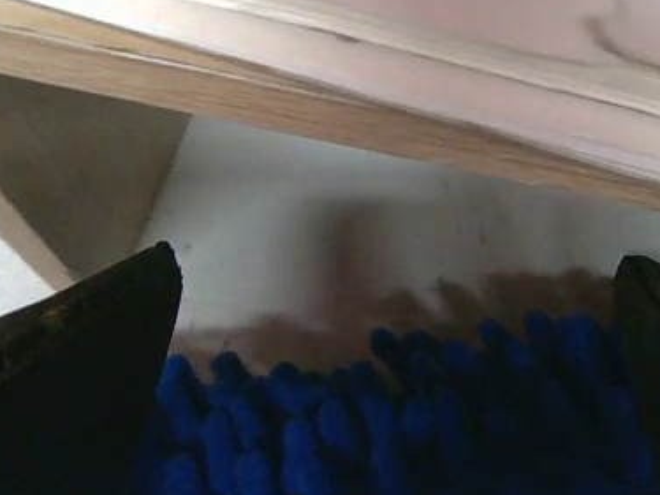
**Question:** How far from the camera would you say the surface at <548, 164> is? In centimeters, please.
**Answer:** 8.6 cm

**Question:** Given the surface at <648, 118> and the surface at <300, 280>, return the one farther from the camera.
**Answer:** the surface at <300, 280>

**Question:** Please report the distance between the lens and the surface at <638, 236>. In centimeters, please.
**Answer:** 21.3 cm

